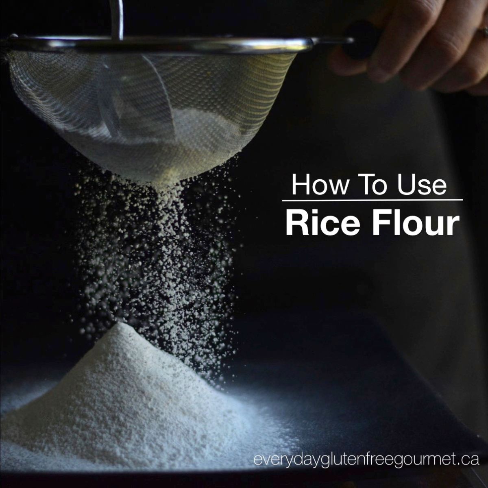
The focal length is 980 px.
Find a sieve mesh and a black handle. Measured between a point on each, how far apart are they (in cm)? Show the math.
Sieve mesh: pixel (151, 105), depth ~ 53.9 cm
Black handle: pixel (361, 39), depth ~ 54.9 cm
Difference across the image ~ 12.3 cm
Depth difference = 54.9 - 53.9 = 1.0 cm
Total distance = sqrt(difference across the image**2 + depth difference**2) = sqrt(12.3**2 + 1.0**2) = 12.3 cm
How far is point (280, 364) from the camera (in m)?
0.680
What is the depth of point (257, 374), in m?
0.673
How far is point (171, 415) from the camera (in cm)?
60.3
